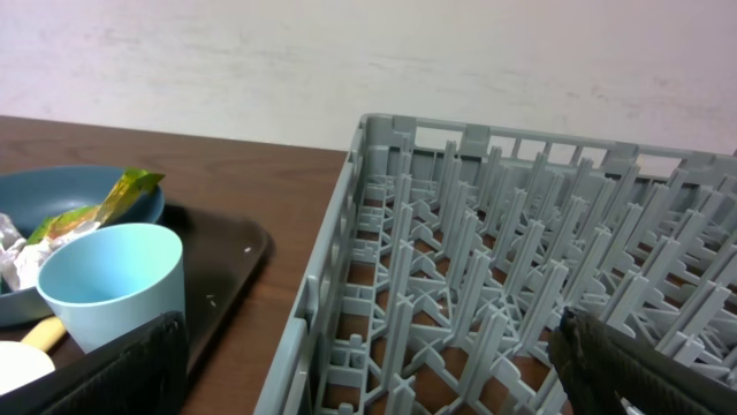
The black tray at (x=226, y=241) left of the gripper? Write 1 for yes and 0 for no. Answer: 1
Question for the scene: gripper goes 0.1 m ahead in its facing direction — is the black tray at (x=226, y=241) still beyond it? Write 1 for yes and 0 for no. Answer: 1
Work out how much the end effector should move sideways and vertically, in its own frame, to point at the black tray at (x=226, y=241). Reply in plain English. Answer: Move 0.147 m left and 0.125 m down.
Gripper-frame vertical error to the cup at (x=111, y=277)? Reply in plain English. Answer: Shift 0.080 m down.
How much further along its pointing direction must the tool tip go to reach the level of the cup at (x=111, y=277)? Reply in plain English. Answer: Still 0.139 m.
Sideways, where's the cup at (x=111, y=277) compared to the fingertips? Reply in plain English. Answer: 0.176 m left.
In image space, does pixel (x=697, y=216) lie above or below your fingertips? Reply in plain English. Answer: In the 2D image, pixel (x=697, y=216) is above the fingertips.
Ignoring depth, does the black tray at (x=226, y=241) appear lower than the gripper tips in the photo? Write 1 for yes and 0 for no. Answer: 0.
